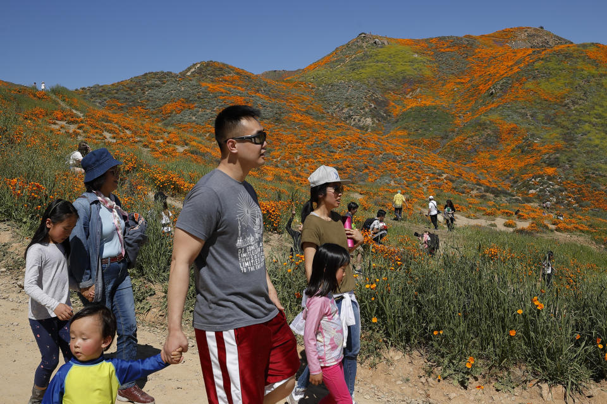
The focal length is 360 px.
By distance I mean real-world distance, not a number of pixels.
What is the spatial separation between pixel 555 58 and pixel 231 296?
5500 centimetres

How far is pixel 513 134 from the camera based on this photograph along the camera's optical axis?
1382 inches

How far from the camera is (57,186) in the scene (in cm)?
663

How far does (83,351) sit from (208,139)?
83.2ft

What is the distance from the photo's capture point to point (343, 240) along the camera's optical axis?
291cm

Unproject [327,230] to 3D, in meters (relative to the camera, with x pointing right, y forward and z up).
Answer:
(0.19, 2.83, -0.22)

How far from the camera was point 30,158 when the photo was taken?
25.4 feet

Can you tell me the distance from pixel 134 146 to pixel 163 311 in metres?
13.1

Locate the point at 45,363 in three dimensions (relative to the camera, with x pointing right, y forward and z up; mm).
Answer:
(-1924, 2674, -1203)

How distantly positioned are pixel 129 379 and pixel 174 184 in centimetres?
914

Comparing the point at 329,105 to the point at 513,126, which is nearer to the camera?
the point at 513,126

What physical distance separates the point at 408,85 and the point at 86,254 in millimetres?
59352

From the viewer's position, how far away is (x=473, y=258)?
4.55 metres

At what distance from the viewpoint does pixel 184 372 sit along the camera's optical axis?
3.52 meters

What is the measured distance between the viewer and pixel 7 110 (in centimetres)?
1297

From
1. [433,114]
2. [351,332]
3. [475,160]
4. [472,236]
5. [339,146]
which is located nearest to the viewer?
[351,332]

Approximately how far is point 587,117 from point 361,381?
142 ft

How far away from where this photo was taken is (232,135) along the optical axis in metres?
1.96

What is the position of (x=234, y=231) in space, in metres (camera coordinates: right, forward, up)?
(-0.35, 1.85, -0.15)

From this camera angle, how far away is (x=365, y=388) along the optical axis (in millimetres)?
3537

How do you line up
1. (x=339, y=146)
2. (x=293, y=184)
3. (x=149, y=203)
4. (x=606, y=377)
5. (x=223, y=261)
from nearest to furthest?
(x=223, y=261)
(x=606, y=377)
(x=149, y=203)
(x=293, y=184)
(x=339, y=146)

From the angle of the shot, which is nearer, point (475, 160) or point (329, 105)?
point (475, 160)

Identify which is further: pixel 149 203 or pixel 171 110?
pixel 171 110
